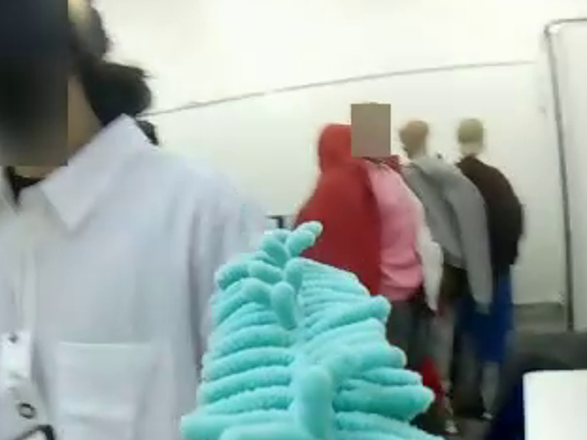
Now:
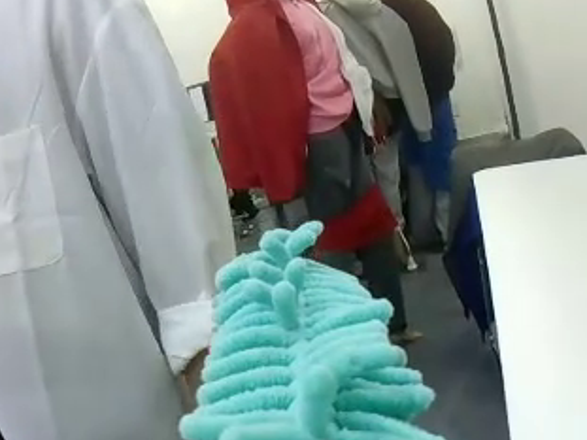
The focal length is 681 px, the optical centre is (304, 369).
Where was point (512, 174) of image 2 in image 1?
[561, 381]
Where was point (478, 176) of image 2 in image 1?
[528, 377]
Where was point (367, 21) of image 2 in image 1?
[445, 191]
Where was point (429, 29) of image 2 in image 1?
[502, 204]
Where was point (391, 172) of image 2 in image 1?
[445, 336]
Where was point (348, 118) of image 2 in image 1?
[414, 290]
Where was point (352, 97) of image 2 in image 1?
[421, 271]
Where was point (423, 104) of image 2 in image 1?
[486, 278]
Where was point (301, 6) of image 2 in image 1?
[386, 175]
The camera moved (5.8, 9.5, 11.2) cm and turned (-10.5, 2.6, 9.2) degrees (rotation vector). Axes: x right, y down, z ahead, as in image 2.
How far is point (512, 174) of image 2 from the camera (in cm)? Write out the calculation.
Match in image 1: (561, 381)
Lens distortion: too large to triangulate
Depth by eye ≈ 141.3 cm
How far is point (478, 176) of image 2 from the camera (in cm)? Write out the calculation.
Match in image 1: (528, 377)
Lens distortion: too large to triangulate
Depth by eye ≈ 145.2 cm
